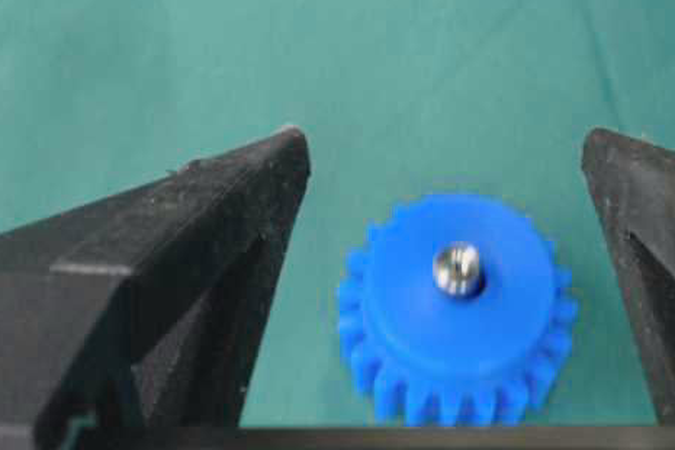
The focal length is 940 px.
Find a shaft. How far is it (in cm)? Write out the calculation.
Location: (456, 269)
Edge pixels: (451, 244), (463, 299)
Size in the image = √((463 - 451)² + (299 - 244)²) = 56 px
True size ≈ 1.4 cm
Depth = focal length × true size / size in the image = 940 × 1.4 / 56 = 23.5 cm
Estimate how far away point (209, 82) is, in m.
0.323
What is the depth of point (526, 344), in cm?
23.5
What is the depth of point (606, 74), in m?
0.335
